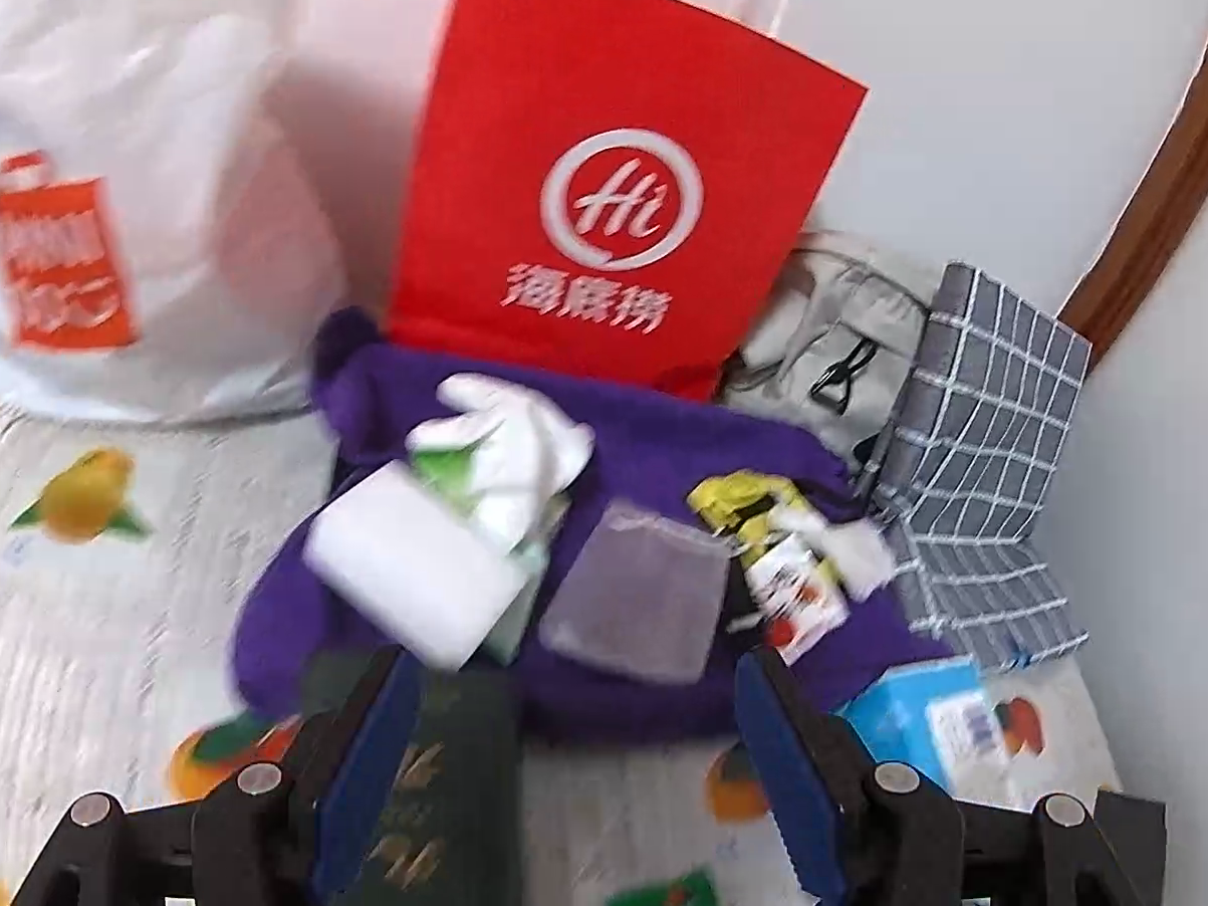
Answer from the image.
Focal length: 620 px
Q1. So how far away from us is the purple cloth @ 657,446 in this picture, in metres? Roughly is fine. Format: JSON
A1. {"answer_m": 0.41}

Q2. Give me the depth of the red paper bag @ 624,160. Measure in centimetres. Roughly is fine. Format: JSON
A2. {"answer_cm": 29}

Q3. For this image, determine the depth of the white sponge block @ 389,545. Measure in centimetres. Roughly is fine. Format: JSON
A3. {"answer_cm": 23}

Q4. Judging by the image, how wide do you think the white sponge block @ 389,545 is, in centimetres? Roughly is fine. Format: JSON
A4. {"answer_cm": 6}

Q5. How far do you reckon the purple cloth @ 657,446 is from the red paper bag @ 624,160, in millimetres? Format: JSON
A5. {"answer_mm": 190}

